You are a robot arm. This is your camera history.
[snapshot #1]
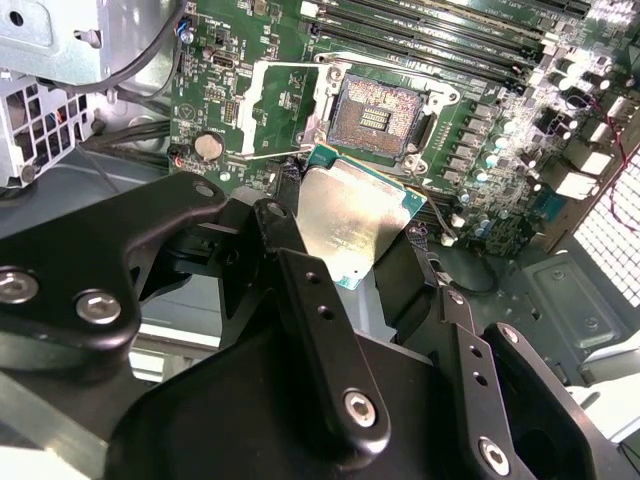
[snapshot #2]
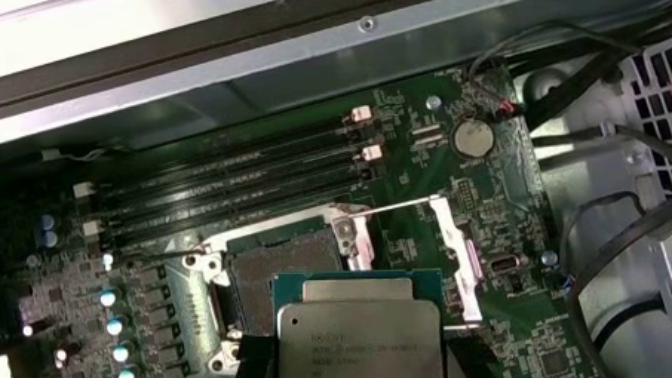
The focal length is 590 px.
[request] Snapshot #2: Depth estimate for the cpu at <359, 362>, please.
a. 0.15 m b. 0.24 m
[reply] a
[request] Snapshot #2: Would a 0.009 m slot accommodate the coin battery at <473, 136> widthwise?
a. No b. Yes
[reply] a
